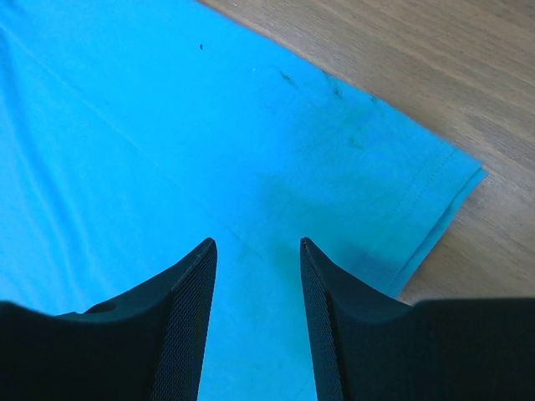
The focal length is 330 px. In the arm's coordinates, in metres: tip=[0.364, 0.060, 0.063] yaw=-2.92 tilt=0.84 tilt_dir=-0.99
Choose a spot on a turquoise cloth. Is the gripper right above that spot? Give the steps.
Turquoise cloth: at (162, 129)
Going straight down, the gripper lands at: (288, 228)
Offset right in the picture ≈ -0.085 m
Offset up in the picture ≈ 0.062 m
Picture right, in the arm's axes = (cos(yaw), sin(yaw)) = (cos(-2.92), sin(-2.92)) = (-0.976, -0.220)
Picture up, in the arm's axes = (-sin(yaw), cos(yaw)) = (0.220, -0.976)
Move = offset right × picture right + offset up × picture up = -0.085 × (-0.976, -0.220) + 0.062 × (0.220, -0.976) = (0.097, -0.042) m
New position = tip + move = (0.364, 0.060) + (0.097, -0.042) = (0.461, 0.018) m
Distance to move = √(0.097² + (-0.042)²) = 0.106 m
Lined up (within 0.02 m)? 0.106 ≥ 0.02, so no
